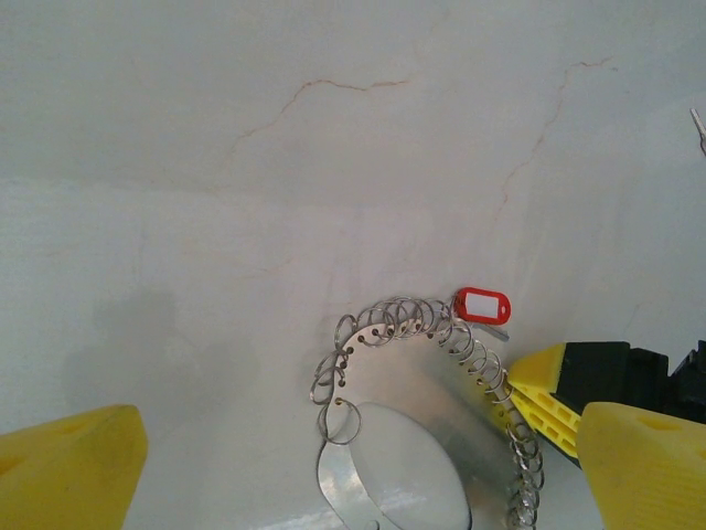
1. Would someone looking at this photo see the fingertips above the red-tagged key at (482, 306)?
no
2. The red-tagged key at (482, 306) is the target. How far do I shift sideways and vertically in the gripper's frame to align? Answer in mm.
right 82mm and down 77mm
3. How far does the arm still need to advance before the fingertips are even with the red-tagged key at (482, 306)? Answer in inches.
about 7.0in
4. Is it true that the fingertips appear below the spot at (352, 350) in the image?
yes
